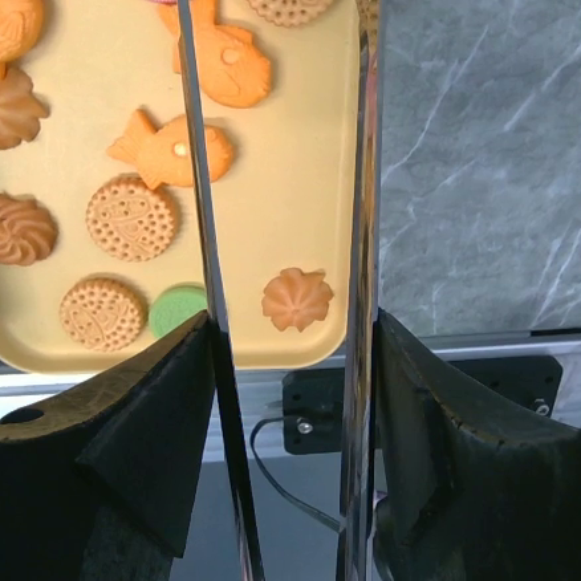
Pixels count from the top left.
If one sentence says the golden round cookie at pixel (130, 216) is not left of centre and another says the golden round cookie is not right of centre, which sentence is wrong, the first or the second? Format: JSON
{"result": "the first"}
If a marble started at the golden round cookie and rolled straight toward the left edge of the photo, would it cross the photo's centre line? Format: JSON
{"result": "no"}
